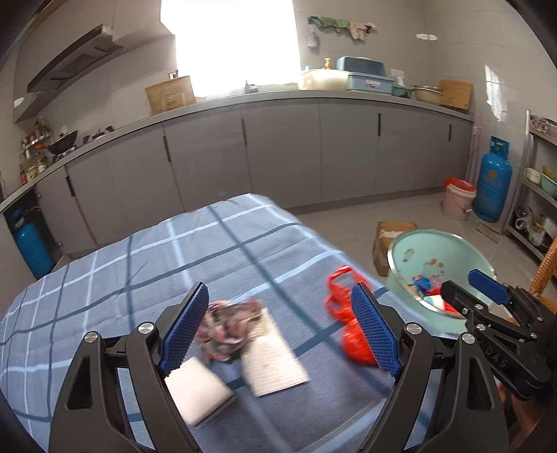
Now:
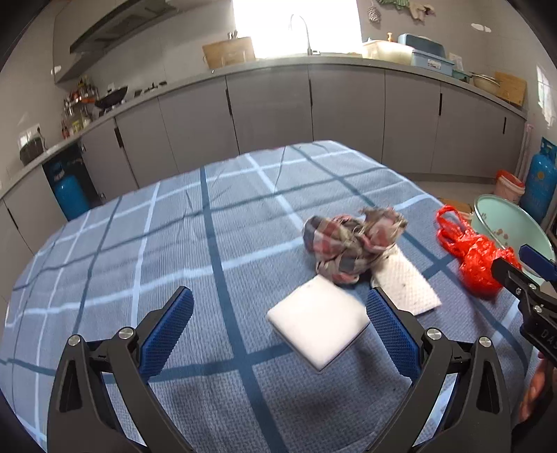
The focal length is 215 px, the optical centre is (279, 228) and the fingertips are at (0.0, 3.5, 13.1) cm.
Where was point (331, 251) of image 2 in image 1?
[205, 336]
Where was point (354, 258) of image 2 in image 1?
[220, 344]
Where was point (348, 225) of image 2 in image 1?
[218, 314]
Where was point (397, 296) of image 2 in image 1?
[257, 375]
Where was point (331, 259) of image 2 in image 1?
[206, 341]
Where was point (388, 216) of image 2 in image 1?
[246, 309]
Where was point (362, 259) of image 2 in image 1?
[225, 345]
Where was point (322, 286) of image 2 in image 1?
[194, 366]
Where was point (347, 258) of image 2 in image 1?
[216, 343]
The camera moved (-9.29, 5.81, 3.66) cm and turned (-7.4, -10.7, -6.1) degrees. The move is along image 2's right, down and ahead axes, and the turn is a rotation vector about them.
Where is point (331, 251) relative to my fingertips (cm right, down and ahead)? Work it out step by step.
Same point in image 1: (205, 336)
Lens distortion: too large to triangulate
Estimated depth ≈ 17.7 cm
Right of the camera = (x - centre x) * depth / focal length = (331 - 279) * 17.7 / 215 = 4.3 cm
Down from the camera = (y - centre y) * depth / focal length = (251 - 228) * 17.7 / 215 = 1.9 cm
Offset = (right, down, depth) - fingertips = (4.3, 1.9, 17.7) - (0.0, 3.5, 13.1) = (4.3, -1.6, 4.6) cm
Between the fingers? no
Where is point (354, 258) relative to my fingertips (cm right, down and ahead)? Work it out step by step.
Same point in image 1: (220, 344)
Lens distortion: too large to triangulate
Estimated depth ≈ 16.4 cm
Right of the camera ≈ 6.1 cm
Down from the camera ≈ 2.4 cm
Offset = (right, down, depth) - fingertips = (6.1, 2.4, 16.4) - (0.0, 3.5, 13.1) = (6.1, -1.1, 3.3) cm
Between the fingers? no
